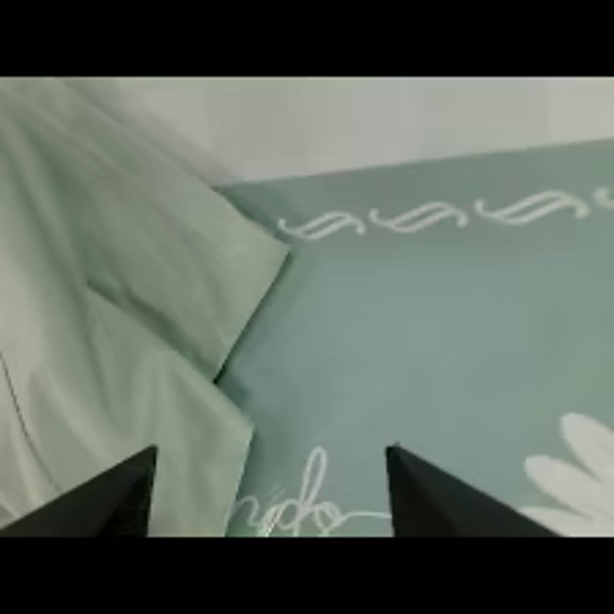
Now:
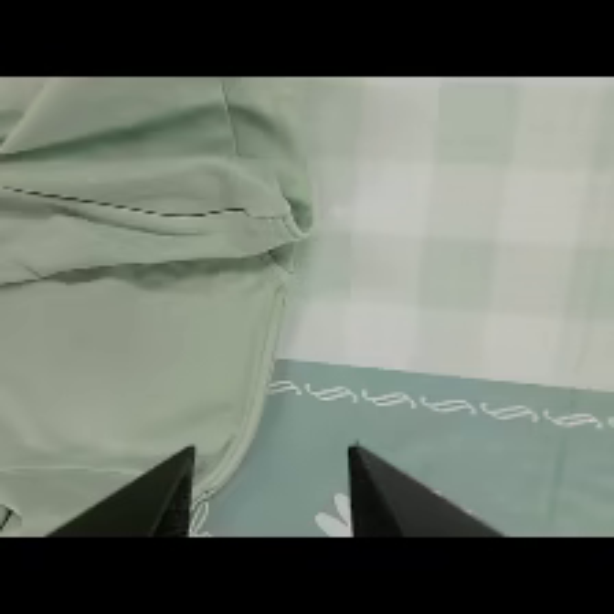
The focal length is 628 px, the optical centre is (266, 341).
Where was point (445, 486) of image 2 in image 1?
out of view
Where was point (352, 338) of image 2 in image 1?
out of view
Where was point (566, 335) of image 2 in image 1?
out of view
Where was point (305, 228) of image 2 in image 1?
out of view
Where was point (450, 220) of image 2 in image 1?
out of view
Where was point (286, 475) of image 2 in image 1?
[452, 407]
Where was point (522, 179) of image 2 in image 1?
out of view
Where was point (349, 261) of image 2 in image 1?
out of view
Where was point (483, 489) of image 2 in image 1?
out of view
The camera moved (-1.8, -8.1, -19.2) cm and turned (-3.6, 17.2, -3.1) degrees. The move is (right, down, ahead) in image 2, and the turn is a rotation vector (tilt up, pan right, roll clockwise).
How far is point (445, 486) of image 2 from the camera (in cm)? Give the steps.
Same point in image 1: out of view, so can't triangulate
Depth by eye: about 40.4 cm
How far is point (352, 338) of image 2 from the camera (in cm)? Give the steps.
Same point in image 1: out of view, so can't triangulate
Depth by eye: about 38.7 cm
